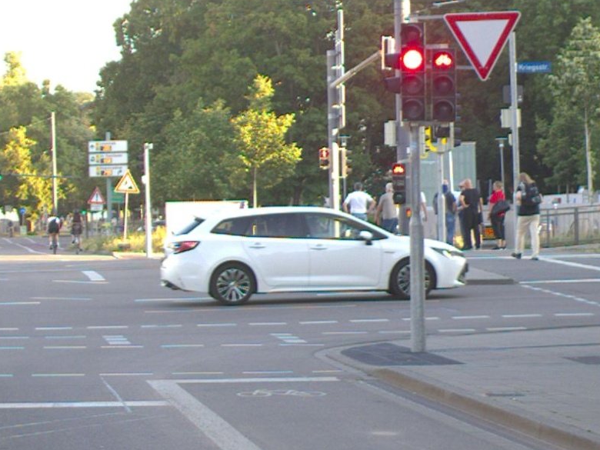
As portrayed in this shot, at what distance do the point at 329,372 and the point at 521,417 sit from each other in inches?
279

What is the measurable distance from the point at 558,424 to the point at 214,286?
20.9 m

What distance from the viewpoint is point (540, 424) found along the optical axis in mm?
19060

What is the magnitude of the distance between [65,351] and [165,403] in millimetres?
7709

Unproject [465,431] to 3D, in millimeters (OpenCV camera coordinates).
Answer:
(1209, 1501, 19276)

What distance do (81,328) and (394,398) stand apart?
494 inches

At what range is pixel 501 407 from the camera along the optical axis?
2058 cm

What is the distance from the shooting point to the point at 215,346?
102 feet

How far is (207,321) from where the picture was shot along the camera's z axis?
1403 inches

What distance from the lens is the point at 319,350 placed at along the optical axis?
30.1 m

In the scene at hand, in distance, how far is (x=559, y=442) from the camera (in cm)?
1826

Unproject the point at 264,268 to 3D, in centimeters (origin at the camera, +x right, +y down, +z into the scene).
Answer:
(-53, 65, 3914)

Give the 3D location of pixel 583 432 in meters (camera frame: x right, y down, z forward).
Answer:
(1.92, 1.40, 17.83)

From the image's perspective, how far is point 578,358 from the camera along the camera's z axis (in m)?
27.3

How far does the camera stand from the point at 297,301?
129 ft

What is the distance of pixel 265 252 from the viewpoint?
3918 centimetres
